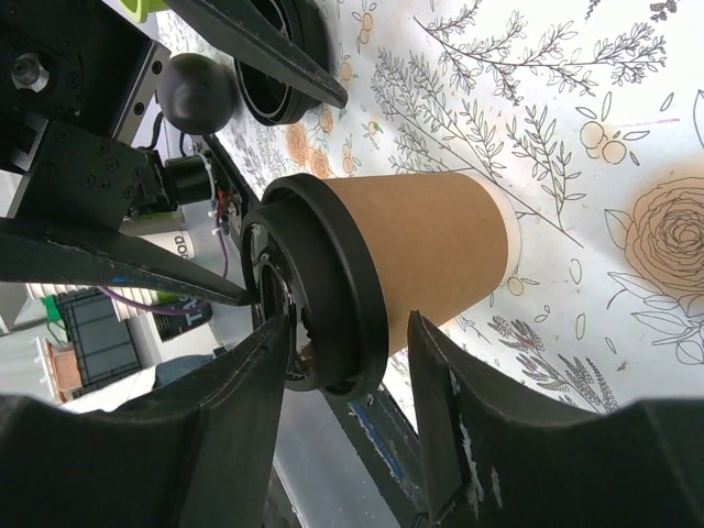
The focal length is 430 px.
What depth would a depth sensor at the camera report for the surface at (96, 59) (cm)?
17.4 cm

Depth reading at the surface at (301, 277) (cm)?
13.8 cm

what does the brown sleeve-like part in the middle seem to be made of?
paper or cardboard

Is the surface at (288, 356) further away from the camera than the surface at (36, 290)? Yes or no?
no

Depth of the takeout coffee at (422, 246) from the viewer (cm)?
16.1 cm

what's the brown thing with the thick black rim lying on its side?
a cup with a lid

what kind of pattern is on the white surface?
flowers and leafy sprigs

